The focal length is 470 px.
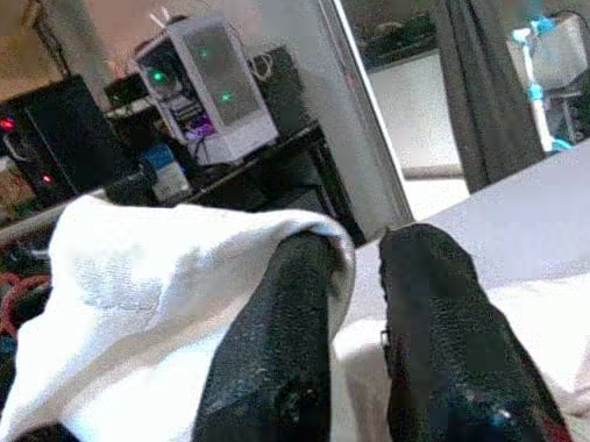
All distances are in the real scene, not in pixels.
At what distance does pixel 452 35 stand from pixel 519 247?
3.226 ft

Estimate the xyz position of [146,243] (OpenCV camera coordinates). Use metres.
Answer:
(-0.030, 0.004, 0.096)

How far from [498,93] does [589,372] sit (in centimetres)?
113.6

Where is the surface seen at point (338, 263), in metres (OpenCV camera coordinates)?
(0.008, 0.008, 0.091)

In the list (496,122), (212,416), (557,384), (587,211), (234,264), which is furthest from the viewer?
(496,122)

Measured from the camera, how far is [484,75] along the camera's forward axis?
121.1cm

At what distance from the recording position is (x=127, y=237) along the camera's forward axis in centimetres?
9.7

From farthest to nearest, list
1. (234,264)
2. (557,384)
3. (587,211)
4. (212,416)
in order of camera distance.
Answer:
(587,211), (557,384), (234,264), (212,416)

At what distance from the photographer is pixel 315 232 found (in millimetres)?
91

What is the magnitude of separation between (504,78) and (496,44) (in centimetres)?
9.1

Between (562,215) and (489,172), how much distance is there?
0.946 meters

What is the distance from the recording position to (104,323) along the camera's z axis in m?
0.107

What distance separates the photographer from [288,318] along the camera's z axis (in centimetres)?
6.6

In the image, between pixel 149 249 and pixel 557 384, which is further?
pixel 557 384

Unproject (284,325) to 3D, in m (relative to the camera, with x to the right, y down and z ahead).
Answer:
(-0.001, 0.014, 0.065)

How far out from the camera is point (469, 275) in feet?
0.261

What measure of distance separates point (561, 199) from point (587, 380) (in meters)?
0.327

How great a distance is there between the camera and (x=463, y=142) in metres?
1.362

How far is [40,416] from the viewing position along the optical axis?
4.56 inches

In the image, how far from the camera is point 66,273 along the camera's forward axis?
10.5 centimetres

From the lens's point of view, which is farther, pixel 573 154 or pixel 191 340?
pixel 573 154

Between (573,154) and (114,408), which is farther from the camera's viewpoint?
(573,154)

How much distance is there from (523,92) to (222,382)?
4.453 ft
